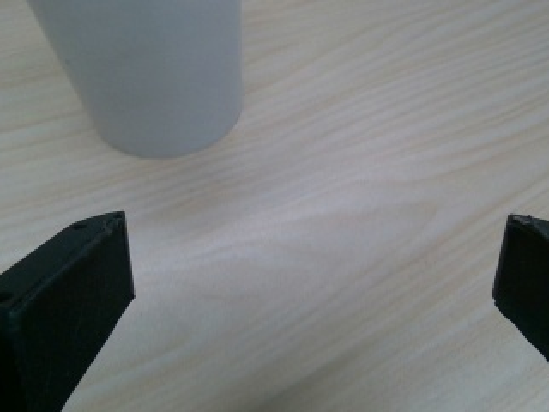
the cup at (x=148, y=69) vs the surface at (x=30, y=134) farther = the surface at (x=30, y=134)
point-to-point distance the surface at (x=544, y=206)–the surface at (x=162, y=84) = 187 mm
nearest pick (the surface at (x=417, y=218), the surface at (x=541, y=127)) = the surface at (x=417, y=218)
